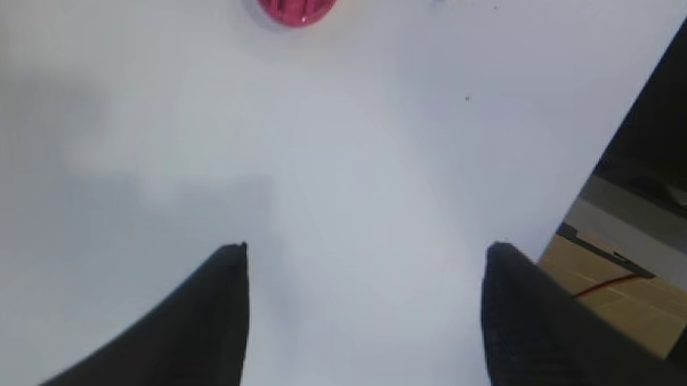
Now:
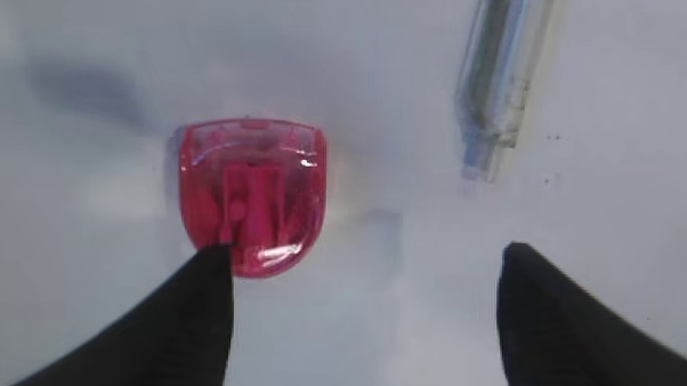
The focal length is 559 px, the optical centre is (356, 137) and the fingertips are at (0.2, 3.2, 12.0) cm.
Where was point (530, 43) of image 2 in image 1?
out of view
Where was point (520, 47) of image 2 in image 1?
out of view
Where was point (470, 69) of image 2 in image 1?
out of view
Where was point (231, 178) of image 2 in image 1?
out of view
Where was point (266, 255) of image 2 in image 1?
[297, 13]
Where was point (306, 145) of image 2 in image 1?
out of view
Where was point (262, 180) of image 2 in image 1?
out of view
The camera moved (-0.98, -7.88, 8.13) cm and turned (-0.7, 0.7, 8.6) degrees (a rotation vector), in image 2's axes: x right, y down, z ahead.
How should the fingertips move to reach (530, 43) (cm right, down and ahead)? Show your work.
In image 1: out of view, so can't triangulate
Estimated depth ≈ 14.2 cm
Right of the camera = (x - centre x) * depth / focal length = (530 - 356) * 14.2 / 559 = 4.4 cm
Down from the camera = (y - centre y) * depth / focal length = (43 - 137) * 14.2 / 559 = -2.4 cm
Offset = (right, down, depth) - fingertips = (4.4, -2.4, 14.2) - (0.2, 3.2, 12.0) = (4.2, -5.6, 2.2) cm
Between the fingers? no
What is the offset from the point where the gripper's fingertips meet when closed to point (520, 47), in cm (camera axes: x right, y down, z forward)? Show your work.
In image 1: out of view, so can't triangulate
Estimated depth ≈ 14.2 cm
Right of the camera = (x - centre x) * depth / focal length = (520 - 356) * 14.2 / 559 = 4.2 cm
Down from the camera = (y - centre y) * depth / focal length = (47 - 137) * 14.2 / 559 = -2.3 cm
Offset = (right, down, depth) - fingertips = (4.2, -2.3, 14.2) - (0.2, 3.2, 12.0) = (4.0, -5.5, 2.2) cm
Between the fingers? no
